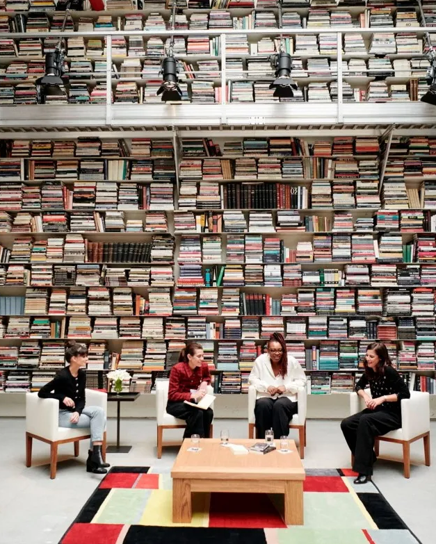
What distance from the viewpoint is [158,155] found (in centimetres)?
633

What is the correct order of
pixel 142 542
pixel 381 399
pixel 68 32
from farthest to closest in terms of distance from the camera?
1. pixel 68 32
2. pixel 381 399
3. pixel 142 542

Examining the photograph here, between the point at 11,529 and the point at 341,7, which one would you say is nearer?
the point at 11,529

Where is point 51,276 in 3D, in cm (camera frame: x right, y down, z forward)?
(-192, 6, 632)

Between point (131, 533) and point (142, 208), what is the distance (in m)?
3.91

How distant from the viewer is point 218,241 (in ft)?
20.6

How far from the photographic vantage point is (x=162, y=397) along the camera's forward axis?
16.2 ft

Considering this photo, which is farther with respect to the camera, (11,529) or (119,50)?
(119,50)

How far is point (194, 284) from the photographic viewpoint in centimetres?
623

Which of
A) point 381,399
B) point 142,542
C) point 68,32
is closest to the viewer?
point 142,542

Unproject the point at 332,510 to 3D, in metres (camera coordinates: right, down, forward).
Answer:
(0.72, 1.51, 3.49)

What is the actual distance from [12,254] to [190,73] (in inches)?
114

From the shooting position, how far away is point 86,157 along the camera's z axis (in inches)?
251

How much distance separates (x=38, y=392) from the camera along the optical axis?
14.5ft

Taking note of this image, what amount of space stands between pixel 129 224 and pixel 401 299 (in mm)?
3192

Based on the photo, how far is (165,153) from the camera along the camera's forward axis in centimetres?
633

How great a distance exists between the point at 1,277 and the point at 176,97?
2923 millimetres

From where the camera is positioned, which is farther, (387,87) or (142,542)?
(387,87)

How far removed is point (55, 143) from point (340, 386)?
4.30 meters

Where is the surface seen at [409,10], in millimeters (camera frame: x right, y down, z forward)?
(2239, -3070, 6406)

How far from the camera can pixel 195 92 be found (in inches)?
243

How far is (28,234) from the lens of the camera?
644 centimetres

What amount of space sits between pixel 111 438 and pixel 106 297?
1627 mm
